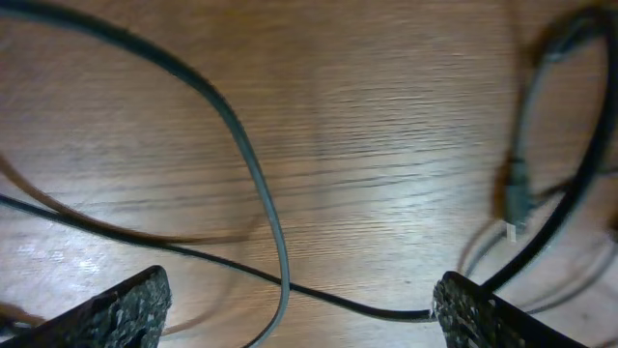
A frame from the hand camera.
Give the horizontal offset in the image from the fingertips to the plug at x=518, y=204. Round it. Right: 0.12 meters
